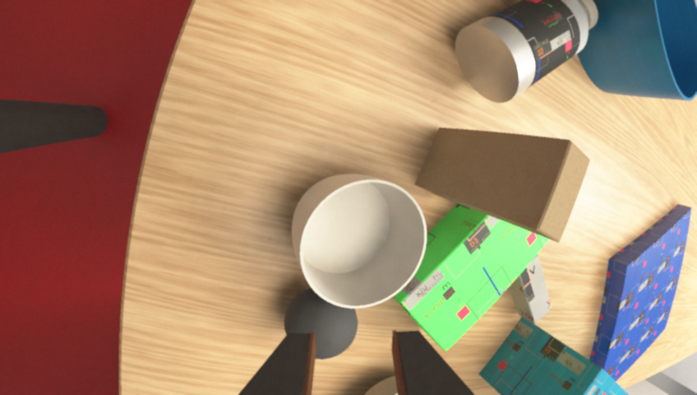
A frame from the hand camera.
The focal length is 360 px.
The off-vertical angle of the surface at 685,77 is 0°.
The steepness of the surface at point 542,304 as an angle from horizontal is 0°.
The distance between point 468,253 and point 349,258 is 0.067 m.
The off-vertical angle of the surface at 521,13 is 37°.
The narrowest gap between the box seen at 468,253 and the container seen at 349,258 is 0.012 m.
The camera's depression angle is 67°.
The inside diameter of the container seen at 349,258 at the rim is 0.061 m.
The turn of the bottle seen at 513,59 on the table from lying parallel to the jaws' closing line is 29°.
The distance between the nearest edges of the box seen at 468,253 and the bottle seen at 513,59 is 0.045 m.
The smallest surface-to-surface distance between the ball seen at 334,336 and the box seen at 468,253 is 0.023 m.
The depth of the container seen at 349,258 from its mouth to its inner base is 0.035 m.
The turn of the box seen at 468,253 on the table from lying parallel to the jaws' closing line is 37°.
